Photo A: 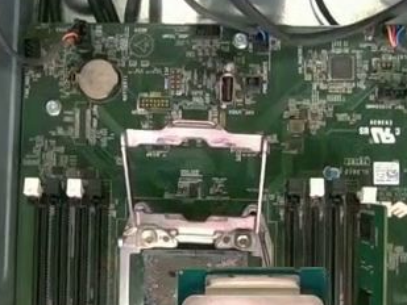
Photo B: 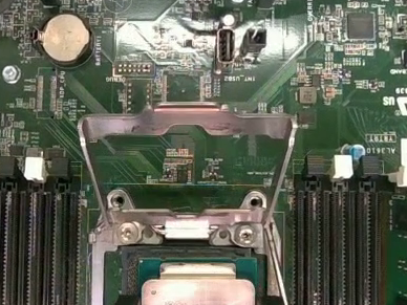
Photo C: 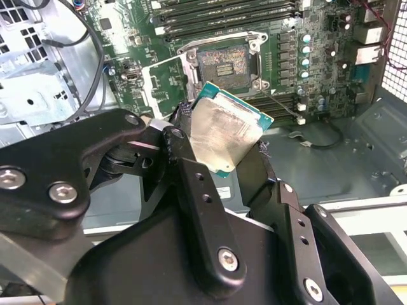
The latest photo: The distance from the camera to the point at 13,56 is 24.8 centimeters.
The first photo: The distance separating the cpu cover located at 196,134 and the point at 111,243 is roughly 7.5 centimeters.
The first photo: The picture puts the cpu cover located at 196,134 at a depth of 23.3 centimeters.
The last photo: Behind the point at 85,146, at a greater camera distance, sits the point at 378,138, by 17.0 centimeters.
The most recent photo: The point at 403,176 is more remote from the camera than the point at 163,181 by 11.6 centimeters.
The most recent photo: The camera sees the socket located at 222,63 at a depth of 29.2 centimeters.
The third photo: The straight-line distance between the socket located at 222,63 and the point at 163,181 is 23.0 centimeters.
